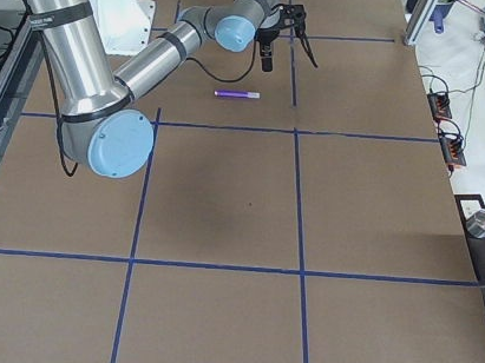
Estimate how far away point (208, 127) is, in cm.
124.5
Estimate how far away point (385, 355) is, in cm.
90.8
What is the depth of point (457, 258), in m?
1.028
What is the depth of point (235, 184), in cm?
114.1
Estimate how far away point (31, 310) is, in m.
0.959
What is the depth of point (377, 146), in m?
1.213
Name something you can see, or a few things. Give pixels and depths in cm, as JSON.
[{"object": "purple highlighter pen", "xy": [218, 92], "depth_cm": 131.5}, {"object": "orange terminal block strip", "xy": [451, 145], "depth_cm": 129.5}, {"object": "steel cup", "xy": [482, 224], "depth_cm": 108.4}]
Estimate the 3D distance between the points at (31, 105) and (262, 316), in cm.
87.9
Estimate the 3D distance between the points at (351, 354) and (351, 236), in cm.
26.3
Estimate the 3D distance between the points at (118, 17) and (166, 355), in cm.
99.7
